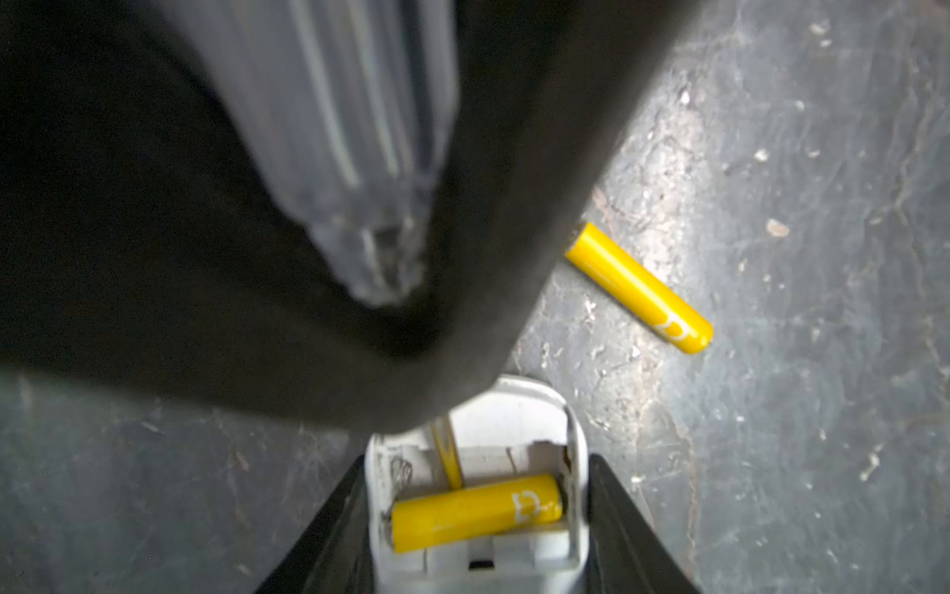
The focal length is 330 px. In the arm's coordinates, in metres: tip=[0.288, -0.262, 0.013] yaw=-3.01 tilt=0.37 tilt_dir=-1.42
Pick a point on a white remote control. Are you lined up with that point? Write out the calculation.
White remote control: at (514, 406)
Where the gripper would land: (478, 479)
Error right in the picture: about 0.008 m
Error up in the picture: about 0.024 m
Picture right, in the arm's axes = (cos(yaw), sin(yaw)) = (cos(-3.01), sin(-3.01)) = (-0.991, -0.131)
Picture up, in the arm's axes = (-sin(yaw), cos(yaw)) = (0.131, -0.991)
Move = error right * picture right + error up * picture up = 0.008 * (-0.991, -0.131) + 0.024 * (0.131, -0.991) = (-0.005, -0.025) m
Goal = tip + move = (0.288, -0.262) + (-0.005, -0.025) = (0.283, -0.287) m
Distance to move = sqrt((-0.005)^2 + (-0.025)^2) = 0.025 m
Lined up (within 0.02 m)? 0.025 >= 0.02, so no
